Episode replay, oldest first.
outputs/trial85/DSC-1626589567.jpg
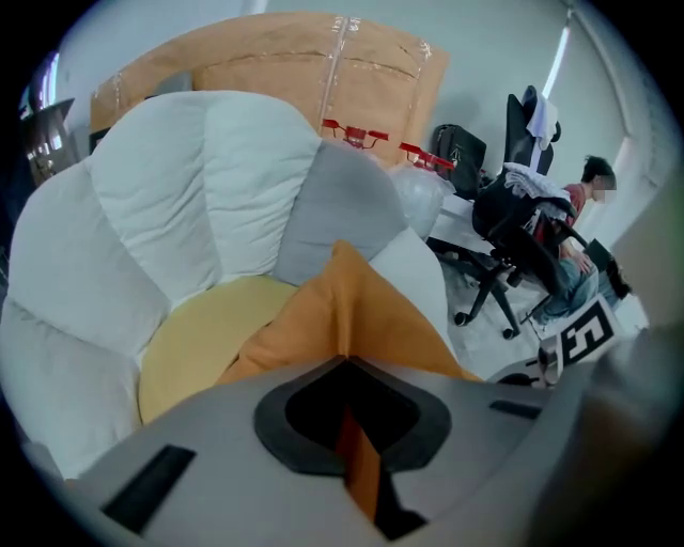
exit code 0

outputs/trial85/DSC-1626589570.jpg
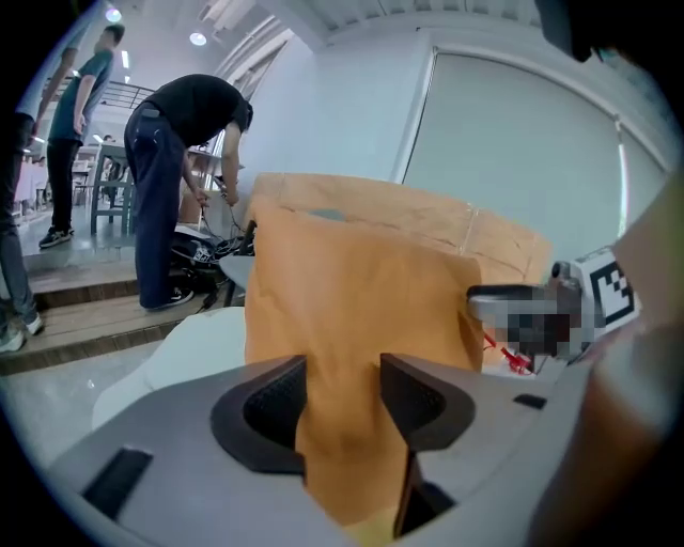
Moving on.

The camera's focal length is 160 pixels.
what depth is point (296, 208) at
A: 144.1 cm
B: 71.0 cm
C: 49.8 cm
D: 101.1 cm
D: 101.1 cm
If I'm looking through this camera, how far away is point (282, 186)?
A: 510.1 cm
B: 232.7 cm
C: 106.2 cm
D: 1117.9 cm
C: 106.2 cm
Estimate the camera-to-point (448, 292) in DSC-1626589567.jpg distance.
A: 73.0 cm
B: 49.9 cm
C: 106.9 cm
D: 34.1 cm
A: 73.0 cm
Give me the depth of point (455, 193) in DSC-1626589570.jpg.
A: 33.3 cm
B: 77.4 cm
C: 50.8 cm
B: 77.4 cm
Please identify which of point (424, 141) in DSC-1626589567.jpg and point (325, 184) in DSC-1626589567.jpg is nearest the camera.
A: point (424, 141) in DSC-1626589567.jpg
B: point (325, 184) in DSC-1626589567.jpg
B: point (325, 184) in DSC-1626589567.jpg
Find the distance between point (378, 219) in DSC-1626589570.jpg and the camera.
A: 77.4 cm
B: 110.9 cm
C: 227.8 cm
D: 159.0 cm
A: 77.4 cm
